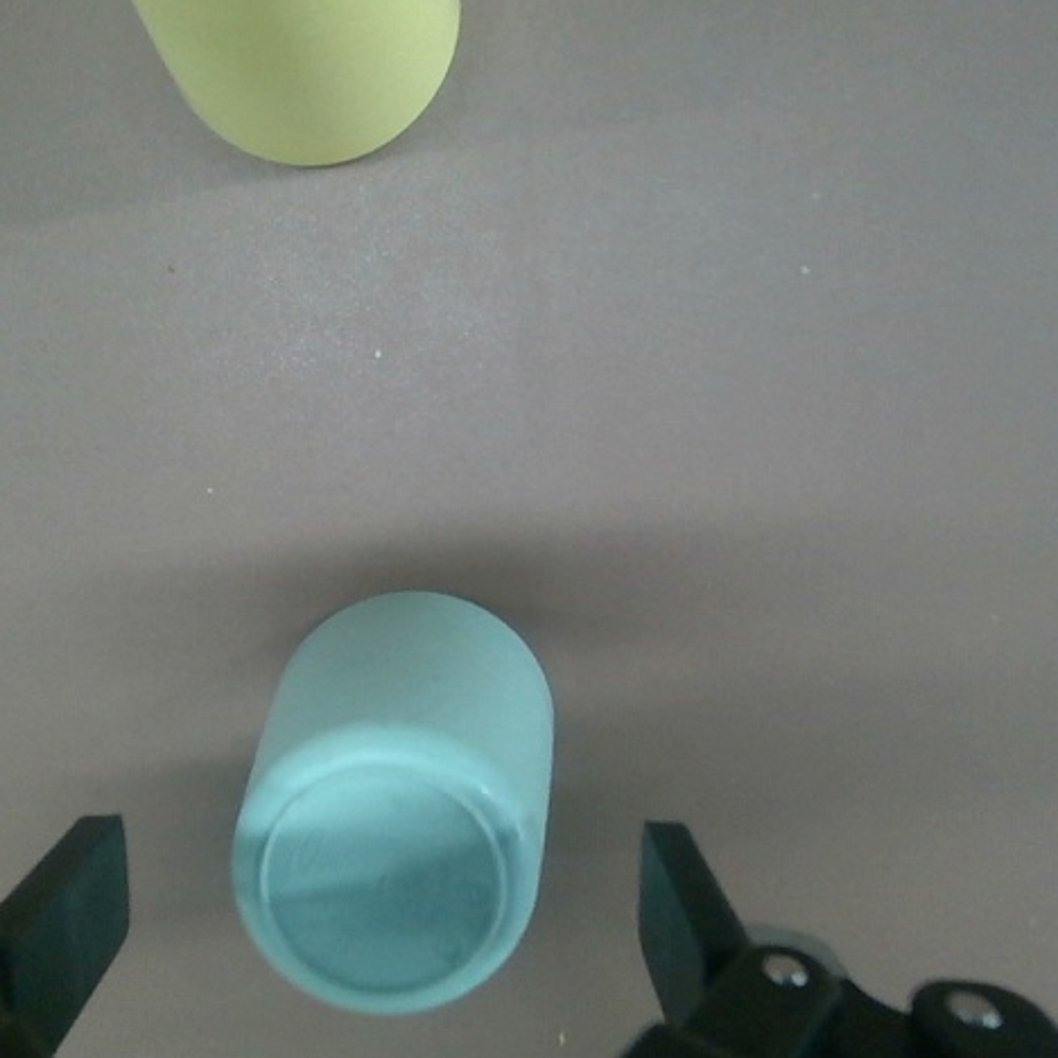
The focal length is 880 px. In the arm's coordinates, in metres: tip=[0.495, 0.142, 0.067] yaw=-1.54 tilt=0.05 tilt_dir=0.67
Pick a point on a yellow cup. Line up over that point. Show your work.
Yellow cup: pixel (306, 71)
Where the gripper would land: (393, 844)
Error right in the image ~ -0.016 m
Error up in the image ~ 0.152 m
Image right, in the arm's axes = (cos(yaw), sin(yaw)) = (cos(-1.54), sin(-1.54)) = (0.031, -1.000)
Image up, in the arm's axes = (-sin(yaw), cos(yaw)) = (1.000, 0.031)
Move = error right * image right + error up * image up = -0.016 * (0.031, -1.000) + 0.152 * (1.000, 0.031) = (0.152, 0.021) m
Target = tip + move = (0.495, 0.142) + (0.152, 0.021) = (0.647, 0.163) m
Length of the move = sqrt(0.152**2 + 0.021**2) = 0.153 m
Already lined up (within 0.02 m)? 0.153 >= 0.02, so no
